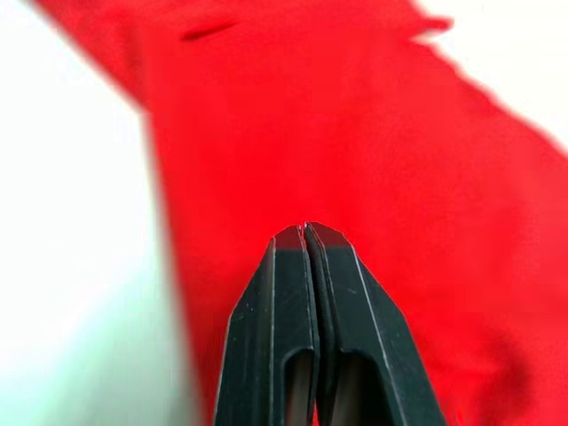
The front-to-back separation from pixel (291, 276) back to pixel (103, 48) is 5.9 inches.
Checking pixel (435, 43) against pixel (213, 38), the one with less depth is pixel (213, 38).
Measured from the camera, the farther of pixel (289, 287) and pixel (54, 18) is pixel (54, 18).
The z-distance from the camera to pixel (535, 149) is 8.3 inches.
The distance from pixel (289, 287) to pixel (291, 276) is 0.1 inches.
